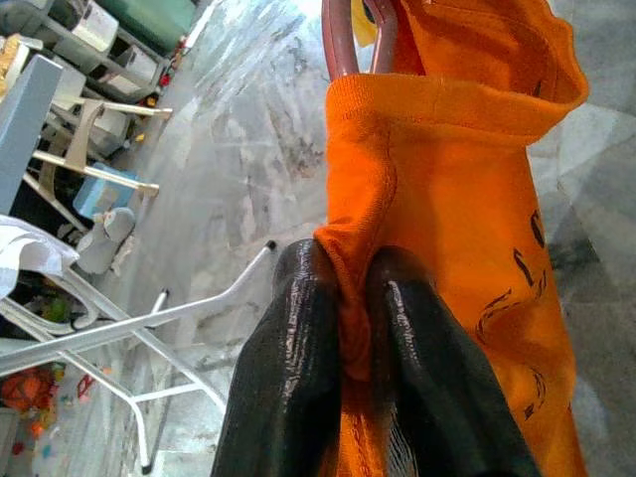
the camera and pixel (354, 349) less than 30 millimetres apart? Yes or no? no
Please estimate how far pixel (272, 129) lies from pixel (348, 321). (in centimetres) Straight line: 139.8 centimetres.
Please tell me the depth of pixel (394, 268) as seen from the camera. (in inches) I'd estimate 2.9 inches.
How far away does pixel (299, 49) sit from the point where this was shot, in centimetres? 149.7 centimetres or so.
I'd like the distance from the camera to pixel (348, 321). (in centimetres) It's roughly 7.4 centimetres from the lens.
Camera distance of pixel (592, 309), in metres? Maybe 0.670 metres.
